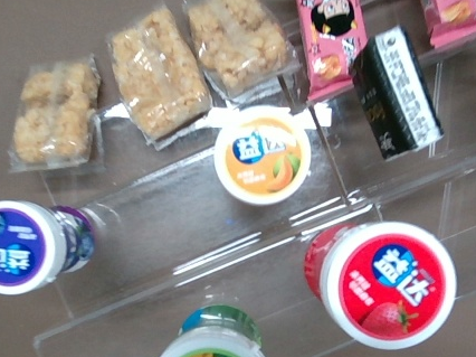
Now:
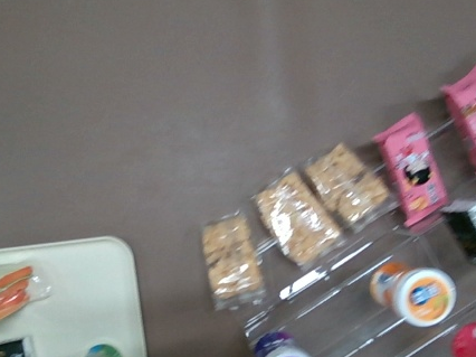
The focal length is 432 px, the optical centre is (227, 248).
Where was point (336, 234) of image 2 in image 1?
[200, 94]
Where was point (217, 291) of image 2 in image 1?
[20, 149]
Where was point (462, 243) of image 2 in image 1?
[369, 114]
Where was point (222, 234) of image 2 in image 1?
[52, 77]
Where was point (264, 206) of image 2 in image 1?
[118, 50]
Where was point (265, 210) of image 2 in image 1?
[118, 56]
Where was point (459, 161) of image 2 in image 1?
[416, 44]
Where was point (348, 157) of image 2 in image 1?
out of view
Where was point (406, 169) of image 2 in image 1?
[317, 9]
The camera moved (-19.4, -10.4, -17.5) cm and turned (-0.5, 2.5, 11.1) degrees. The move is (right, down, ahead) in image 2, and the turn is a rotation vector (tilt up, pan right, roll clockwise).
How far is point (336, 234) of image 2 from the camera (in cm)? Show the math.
Match in image 1: (200, 94)
Lens distortion: small
Without the rotation = (200, 94) rotated by (0.5, -2.5, -11.1) degrees = (151, 99)
Disparity in x = 151 − 336 = -185 px
Pixels from centre = 151 − 227 = -76 px
Depth = (focal length × move right − pixels from centre × move ahead) ÷ disparity = (432 × (-19.4) − (-76) × (-17.5)) ÷ (-185) = (-8380.8 − 1330) ÷ (-185) = -9710.8 ÷ (-185) = 52.5 cm
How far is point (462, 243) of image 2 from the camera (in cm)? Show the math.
Match in image 1: (369, 114)
Lens distortion: small
Without the rotation = (369, 114) rotated by (0.5, -2.5, -11.1) degrees = (321, 89)
Disparity in y = 89 − 243 = -154 px
Pixels from centre = 89 − 248 = -159 px
Depth = (focal length × move down − pixels from centre × move ahead) ÷ disparity = (432 × (-10.4) − (-159) × (-17.5)) ÷ (-154) = (-4492.8 − 2782.5) ÷ (-154) = -7275.3 ÷ (-154) = 47.2 cm
